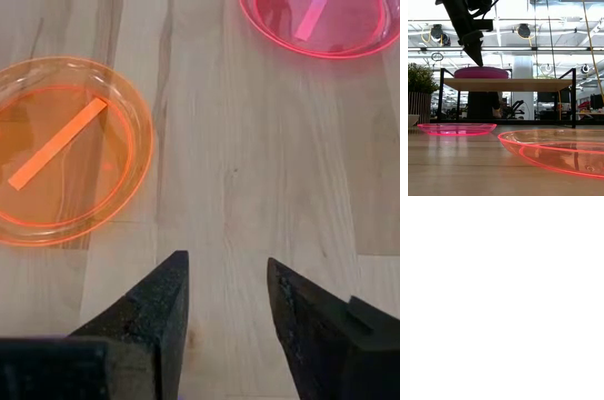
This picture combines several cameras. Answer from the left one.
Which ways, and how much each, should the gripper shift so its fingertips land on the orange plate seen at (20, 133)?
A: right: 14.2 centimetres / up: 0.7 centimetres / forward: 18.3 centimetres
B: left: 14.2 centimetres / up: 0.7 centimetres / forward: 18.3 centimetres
B
